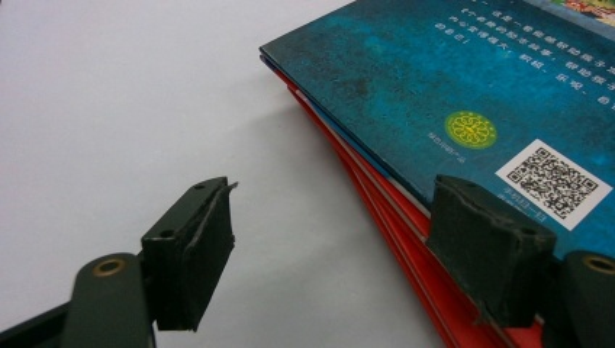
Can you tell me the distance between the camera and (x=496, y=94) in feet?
0.48

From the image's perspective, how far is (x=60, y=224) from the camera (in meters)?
0.15

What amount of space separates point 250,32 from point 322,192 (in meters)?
0.14

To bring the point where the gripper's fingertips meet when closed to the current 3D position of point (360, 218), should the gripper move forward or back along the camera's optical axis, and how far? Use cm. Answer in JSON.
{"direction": "forward", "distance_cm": 4.1}

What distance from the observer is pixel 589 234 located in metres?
0.10

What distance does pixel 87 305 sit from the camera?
0.179ft

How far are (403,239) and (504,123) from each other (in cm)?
6.9

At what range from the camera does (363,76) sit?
156mm

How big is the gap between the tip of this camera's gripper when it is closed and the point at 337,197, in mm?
47

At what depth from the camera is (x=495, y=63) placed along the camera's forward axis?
15.6cm

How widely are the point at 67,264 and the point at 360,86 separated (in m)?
0.16

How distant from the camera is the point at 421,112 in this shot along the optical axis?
14.3 centimetres

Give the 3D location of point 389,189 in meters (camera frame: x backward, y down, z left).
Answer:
(-0.130, 0.006, -0.034)

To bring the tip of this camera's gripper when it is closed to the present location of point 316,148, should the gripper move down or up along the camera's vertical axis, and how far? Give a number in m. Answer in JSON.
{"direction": "up", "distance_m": 0.022}

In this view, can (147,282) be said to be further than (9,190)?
No

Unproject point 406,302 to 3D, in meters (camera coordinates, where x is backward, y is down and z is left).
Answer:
(-0.133, 0.054, -0.042)

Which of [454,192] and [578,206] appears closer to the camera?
[454,192]

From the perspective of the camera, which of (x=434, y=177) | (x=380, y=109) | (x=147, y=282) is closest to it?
(x=147, y=282)

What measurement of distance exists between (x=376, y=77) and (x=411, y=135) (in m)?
0.04

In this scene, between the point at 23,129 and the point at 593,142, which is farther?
the point at 23,129

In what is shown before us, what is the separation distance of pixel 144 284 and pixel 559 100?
0.575 feet

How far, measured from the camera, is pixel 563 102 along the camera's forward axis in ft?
0.46

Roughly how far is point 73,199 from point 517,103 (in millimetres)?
222

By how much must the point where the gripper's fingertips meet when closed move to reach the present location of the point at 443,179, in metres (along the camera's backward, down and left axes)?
(0.024, -0.006, -0.029)

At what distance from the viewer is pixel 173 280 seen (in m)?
0.07

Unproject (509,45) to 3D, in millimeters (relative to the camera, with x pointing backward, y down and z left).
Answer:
(-161, -67, -104)

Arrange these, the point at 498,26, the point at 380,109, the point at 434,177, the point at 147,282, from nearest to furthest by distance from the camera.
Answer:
the point at 147,282, the point at 434,177, the point at 380,109, the point at 498,26
